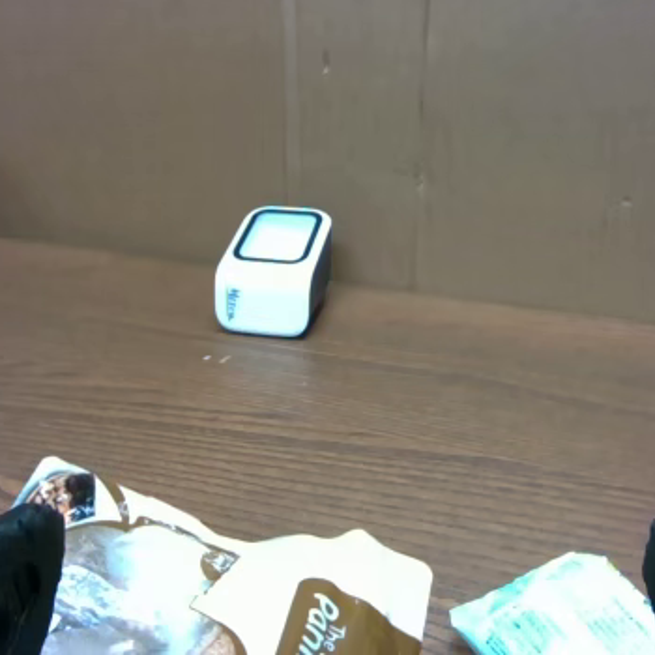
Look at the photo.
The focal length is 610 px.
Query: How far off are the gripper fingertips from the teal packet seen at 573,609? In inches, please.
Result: 8.4 inches
